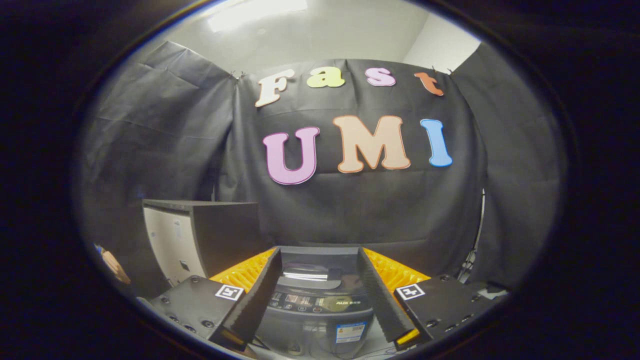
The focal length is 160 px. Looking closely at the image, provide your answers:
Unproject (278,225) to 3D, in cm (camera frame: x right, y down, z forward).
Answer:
(-22.7, 22.3, 77.3)

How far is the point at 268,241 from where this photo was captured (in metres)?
0.782

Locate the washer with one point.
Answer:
[317,300]

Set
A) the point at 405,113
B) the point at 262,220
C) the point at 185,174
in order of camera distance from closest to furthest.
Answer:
the point at 185,174 < the point at 405,113 < the point at 262,220

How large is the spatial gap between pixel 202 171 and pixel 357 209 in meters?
0.782

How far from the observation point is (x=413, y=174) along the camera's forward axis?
64.6 centimetres

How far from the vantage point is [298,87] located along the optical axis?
2.538 ft

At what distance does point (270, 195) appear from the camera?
2.593 ft

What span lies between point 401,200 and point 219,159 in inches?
37.64

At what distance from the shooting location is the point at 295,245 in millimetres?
744

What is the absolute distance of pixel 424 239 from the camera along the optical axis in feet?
2.026

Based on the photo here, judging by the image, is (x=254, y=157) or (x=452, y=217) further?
(x=254, y=157)

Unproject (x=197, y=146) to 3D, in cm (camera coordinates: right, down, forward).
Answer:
(-62.8, -23.0, 61.4)

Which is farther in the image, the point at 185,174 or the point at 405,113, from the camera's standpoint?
the point at 405,113

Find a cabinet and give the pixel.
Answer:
[200,235]

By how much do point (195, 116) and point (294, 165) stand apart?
25.07 inches

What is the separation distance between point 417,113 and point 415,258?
0.809 meters

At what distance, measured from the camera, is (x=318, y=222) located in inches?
28.58

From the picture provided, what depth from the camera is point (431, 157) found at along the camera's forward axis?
0.628 meters
